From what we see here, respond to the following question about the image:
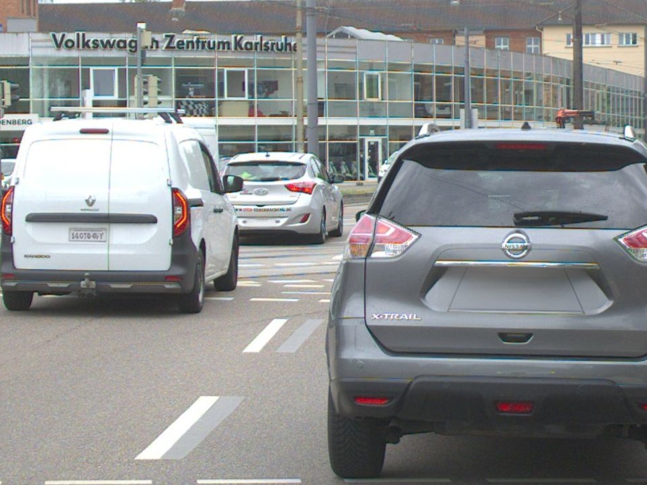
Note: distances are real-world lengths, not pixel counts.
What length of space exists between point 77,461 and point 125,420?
1.72 m

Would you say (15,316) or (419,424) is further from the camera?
(15,316)

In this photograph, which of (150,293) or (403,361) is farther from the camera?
(150,293)

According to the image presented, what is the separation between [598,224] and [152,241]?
10733 millimetres

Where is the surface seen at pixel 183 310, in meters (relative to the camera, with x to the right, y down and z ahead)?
(-1.24, 0.59, 20.35)

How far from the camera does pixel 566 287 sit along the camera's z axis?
9.74 meters

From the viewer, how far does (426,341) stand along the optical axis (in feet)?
32.4

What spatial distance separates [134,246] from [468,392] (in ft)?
35.1

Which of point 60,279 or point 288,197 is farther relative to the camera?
point 288,197

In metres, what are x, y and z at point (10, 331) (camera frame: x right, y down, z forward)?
(-2.62, 0.74, 19.41)

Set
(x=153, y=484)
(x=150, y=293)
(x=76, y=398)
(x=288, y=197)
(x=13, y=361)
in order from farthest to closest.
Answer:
(x=288, y=197) → (x=150, y=293) → (x=13, y=361) → (x=76, y=398) → (x=153, y=484)

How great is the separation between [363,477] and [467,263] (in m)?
1.06

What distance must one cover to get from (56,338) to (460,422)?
9.42m

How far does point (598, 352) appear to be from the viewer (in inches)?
384

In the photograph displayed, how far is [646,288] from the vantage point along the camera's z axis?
9794 mm

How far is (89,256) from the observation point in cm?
2022

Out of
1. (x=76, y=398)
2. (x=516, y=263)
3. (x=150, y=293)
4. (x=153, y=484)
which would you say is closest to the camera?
(x=516, y=263)

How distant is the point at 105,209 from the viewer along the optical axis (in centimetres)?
2015

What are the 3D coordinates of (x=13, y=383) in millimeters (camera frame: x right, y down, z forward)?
(-2072, 941, 15509)

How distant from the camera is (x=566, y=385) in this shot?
9811 mm

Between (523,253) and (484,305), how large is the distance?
0.99 ft

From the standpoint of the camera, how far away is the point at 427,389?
385 inches

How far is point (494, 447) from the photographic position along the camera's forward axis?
10147 millimetres
